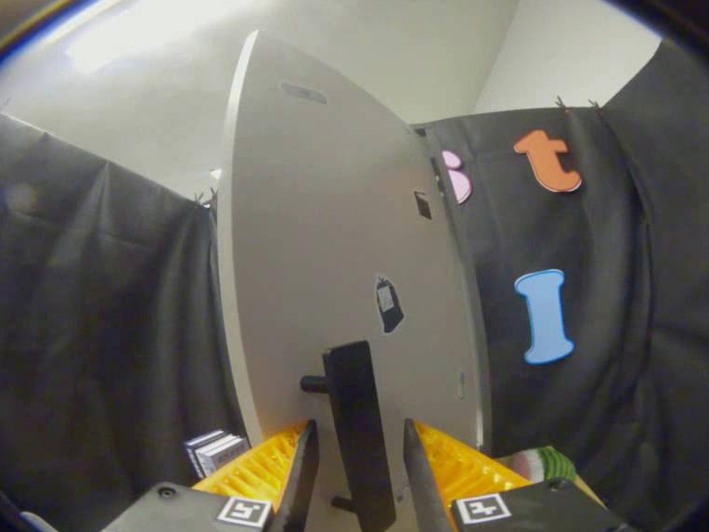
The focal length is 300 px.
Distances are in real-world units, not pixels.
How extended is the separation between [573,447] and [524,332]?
0.519 m

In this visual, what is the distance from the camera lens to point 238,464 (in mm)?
85

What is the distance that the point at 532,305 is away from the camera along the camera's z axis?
30.26 inches

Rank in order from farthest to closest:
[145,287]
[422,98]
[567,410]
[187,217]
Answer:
[422,98] > [187,217] > [145,287] > [567,410]

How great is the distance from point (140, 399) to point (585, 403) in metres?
1.424

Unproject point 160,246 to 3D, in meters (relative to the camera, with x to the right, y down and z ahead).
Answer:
(-0.725, -0.108, 0.974)

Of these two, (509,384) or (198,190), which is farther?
(198,190)

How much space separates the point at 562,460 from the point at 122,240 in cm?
146.3

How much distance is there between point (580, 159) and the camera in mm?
708

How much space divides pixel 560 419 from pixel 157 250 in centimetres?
153.7

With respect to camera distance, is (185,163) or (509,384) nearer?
(509,384)

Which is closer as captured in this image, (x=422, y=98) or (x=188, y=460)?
(x=188, y=460)

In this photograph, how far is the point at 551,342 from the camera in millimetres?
728

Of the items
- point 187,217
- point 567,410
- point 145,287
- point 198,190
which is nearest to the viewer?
point 567,410

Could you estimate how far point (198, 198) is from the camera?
4.169 feet

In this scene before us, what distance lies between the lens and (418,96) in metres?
1.735

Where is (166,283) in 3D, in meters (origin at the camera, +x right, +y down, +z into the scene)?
(-0.692, 0.052, 0.968)

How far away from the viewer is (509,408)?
75.6 centimetres

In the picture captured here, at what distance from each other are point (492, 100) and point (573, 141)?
1.045m

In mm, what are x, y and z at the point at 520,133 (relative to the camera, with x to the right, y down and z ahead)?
(530, -524, 806)

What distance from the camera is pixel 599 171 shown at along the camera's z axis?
0.676 meters

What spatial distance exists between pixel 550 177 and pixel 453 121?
1.304 ft

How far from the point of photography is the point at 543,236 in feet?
2.510
